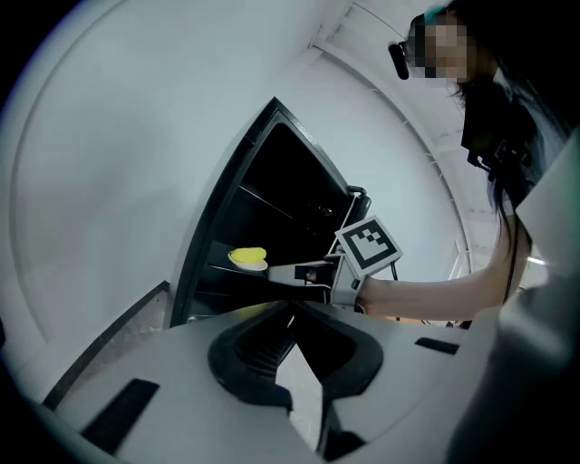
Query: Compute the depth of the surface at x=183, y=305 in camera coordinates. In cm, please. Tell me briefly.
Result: I'd estimate 21.1 centimeters.
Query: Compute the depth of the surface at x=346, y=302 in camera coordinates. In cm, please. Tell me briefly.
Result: I'd estimate 14.4 centimeters.
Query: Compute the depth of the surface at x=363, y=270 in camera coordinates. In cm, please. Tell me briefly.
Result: I'd estimate 14.0 centimeters.
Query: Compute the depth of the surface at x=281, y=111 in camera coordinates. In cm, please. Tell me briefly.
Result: I'd estimate 21.5 centimeters.
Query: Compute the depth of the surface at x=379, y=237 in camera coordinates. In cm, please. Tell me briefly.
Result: I'd estimate 15.4 centimeters.
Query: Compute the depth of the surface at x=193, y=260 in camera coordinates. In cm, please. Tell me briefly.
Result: I'd estimate 20.6 centimeters.
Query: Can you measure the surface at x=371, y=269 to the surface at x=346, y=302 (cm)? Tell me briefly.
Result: My estimate is 4.8 centimeters.
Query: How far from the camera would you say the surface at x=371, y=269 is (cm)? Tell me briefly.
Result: Close to 13.9 centimeters.
